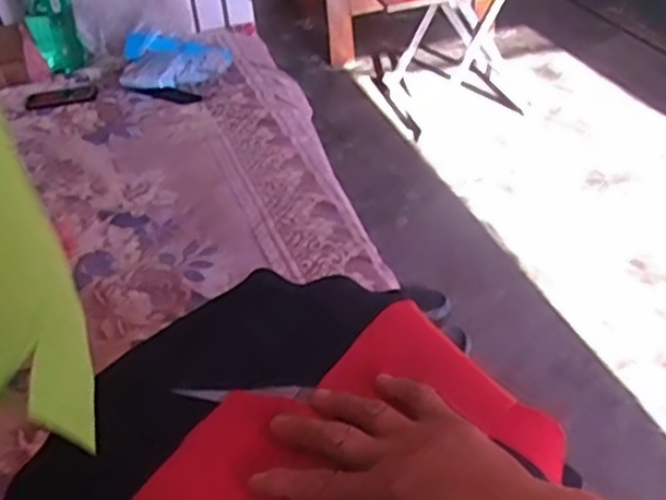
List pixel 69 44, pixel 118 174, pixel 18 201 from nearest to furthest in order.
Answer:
pixel 18 201 → pixel 118 174 → pixel 69 44

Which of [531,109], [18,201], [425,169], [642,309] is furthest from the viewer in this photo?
[531,109]

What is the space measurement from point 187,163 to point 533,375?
2.682 ft

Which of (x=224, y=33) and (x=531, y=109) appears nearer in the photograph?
(x=224, y=33)

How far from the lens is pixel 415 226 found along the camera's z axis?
1.888 m

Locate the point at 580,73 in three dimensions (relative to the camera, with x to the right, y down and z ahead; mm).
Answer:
(904, -644, 2603)

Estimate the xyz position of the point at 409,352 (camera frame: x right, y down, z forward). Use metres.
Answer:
(0.050, 0.066, 0.462)

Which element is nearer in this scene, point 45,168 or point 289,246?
point 289,246

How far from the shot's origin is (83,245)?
3.295 feet

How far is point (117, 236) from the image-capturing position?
3.351 ft

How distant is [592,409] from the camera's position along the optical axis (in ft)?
4.589

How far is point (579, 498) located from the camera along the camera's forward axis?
0.338 metres

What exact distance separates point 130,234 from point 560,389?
2.972ft

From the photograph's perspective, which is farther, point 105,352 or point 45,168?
point 45,168

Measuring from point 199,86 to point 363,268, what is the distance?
2.034 ft

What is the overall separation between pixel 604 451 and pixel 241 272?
2.694 ft

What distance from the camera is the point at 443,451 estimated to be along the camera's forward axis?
0.365 m

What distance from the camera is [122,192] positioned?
3.656ft

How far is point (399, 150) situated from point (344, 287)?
1.777m

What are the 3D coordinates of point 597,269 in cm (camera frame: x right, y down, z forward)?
(63.4, 4.6, 170.4)

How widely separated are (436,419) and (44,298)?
0.214 meters

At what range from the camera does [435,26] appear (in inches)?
99.00

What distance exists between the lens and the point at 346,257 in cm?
95.3
